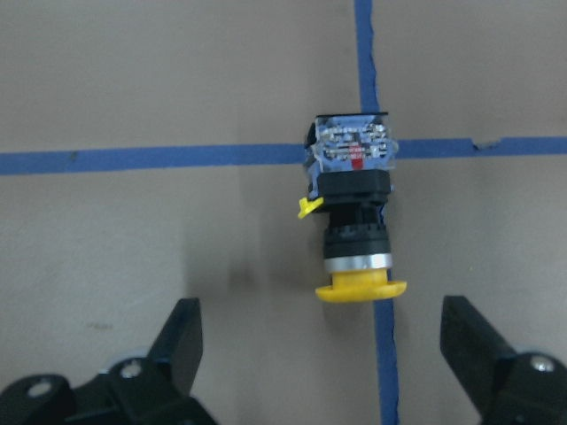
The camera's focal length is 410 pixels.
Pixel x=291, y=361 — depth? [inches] The depth is 7.5in.
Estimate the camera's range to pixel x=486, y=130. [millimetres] Roughly 215mm from the viewpoint.
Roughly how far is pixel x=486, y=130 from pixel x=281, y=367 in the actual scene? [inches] They're about 6.2in apart.
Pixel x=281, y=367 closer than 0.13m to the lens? no
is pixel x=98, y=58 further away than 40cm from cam no
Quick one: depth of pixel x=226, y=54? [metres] I'd estimate 0.198m.
